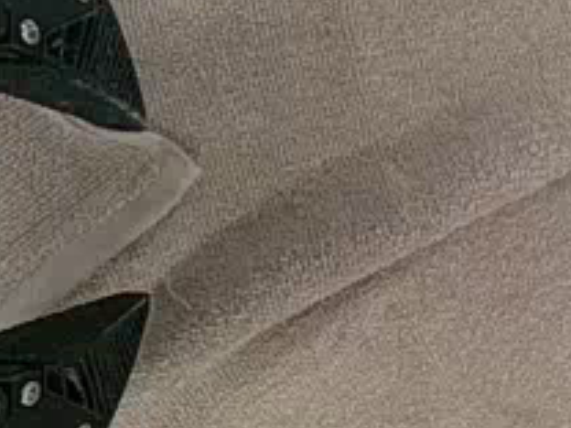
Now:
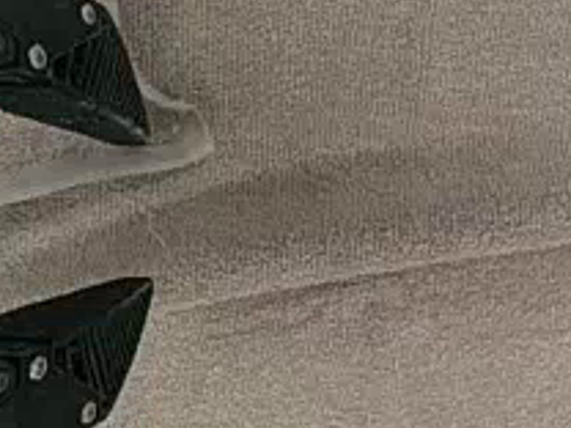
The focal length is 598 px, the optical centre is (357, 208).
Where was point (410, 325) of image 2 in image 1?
[433, 313]
